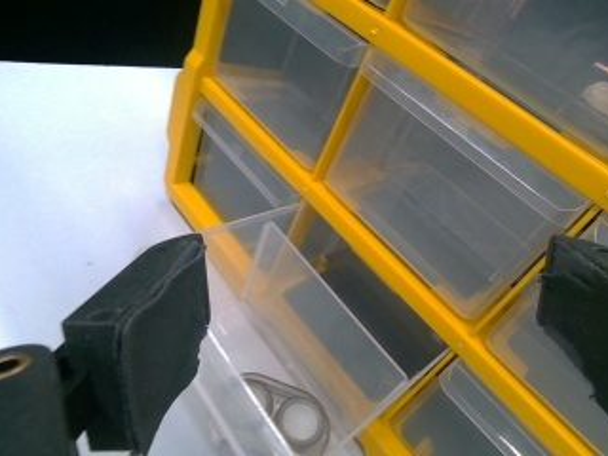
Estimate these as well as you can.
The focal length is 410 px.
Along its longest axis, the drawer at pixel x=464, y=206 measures 0.11 m.
